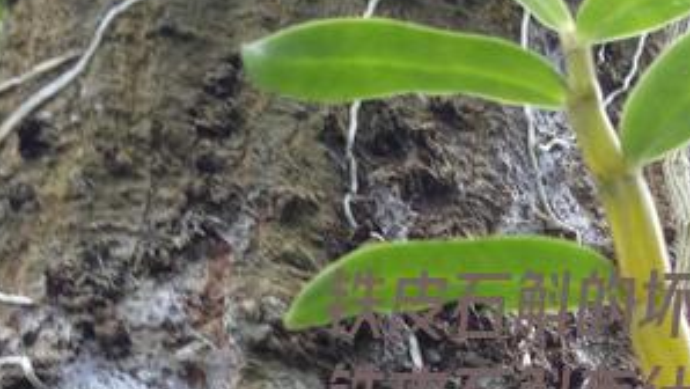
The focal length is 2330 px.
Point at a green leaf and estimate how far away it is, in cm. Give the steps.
Position in the image: (436, 269)
Edge pixels: (295, 297), (598, 253)
Span in the image = √((598 − 295)² + (297 − 253)²) = 306 px
Physical span ≈ 6.9 cm
Depth = focal length × physical span ÷ span in the image = 2330 × 6.9 ÷ 306 = 52.5 cm
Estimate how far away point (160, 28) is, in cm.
74.8
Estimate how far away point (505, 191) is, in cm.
76.2
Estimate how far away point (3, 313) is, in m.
0.70
